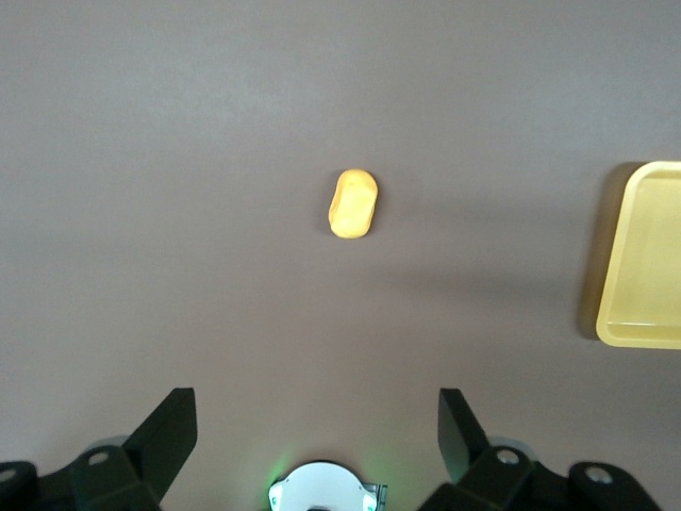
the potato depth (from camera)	54.6 cm
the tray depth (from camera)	57.8 cm
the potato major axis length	9.4 cm
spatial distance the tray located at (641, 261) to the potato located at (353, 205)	41.5 cm
